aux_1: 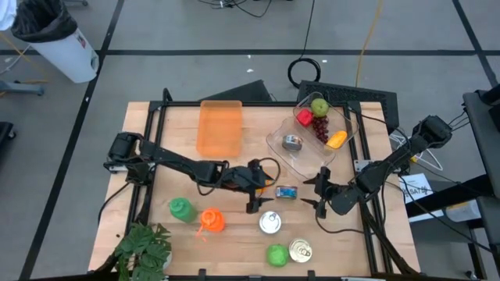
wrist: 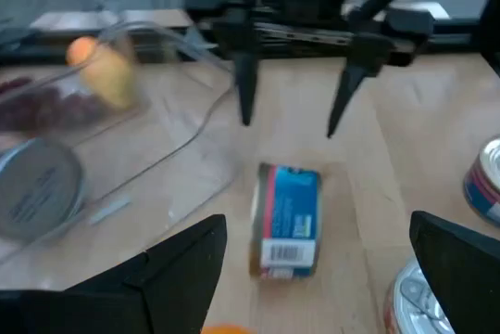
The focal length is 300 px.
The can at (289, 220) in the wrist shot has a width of 4 cm.
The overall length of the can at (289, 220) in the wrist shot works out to 7 cm.
